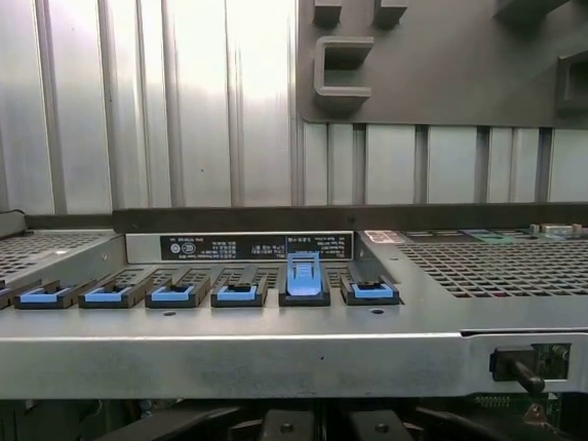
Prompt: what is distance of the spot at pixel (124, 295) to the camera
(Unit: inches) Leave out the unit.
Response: 4.7

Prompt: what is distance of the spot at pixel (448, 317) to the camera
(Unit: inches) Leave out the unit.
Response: 4.3

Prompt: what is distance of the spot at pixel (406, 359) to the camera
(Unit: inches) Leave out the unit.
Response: 3.9

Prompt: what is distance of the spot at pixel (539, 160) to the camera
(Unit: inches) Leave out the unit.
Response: 10.2

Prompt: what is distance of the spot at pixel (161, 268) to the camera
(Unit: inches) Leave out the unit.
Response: 9.6

